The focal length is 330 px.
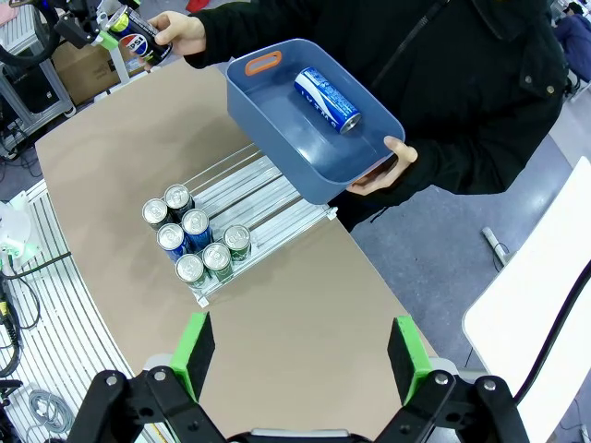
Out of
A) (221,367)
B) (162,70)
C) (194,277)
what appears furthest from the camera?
(162,70)

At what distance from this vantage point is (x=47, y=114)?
153.3 centimetres

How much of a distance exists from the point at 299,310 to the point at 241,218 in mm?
250

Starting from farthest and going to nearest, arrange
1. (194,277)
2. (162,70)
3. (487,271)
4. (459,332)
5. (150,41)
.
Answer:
(487,271) > (459,332) > (162,70) > (194,277) > (150,41)

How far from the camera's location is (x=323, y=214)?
79.6 centimetres

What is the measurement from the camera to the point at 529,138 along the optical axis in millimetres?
511

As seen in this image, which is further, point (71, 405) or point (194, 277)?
point (71, 405)

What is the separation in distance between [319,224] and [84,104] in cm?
192.9

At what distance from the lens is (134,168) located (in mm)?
772

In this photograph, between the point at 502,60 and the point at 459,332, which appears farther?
the point at 459,332

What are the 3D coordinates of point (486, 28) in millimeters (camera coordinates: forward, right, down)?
(422, 327, -344)

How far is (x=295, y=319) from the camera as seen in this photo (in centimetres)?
71.6

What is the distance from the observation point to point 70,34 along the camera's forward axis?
0.317 metres

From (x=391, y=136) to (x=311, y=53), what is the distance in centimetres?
22.0

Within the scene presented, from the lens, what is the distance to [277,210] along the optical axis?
78.6 cm

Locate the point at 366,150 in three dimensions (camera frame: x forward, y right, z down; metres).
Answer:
(0.593, 0.133, -0.147)

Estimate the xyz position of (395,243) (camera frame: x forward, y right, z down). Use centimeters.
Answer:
(181.9, 57.4, 7.3)

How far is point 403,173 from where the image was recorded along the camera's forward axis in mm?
555

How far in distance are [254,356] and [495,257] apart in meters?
1.835

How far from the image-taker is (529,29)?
1.257 ft

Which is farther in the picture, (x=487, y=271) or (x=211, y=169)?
(x=487, y=271)

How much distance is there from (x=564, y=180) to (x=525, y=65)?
2640 millimetres

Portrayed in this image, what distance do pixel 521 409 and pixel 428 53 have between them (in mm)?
971
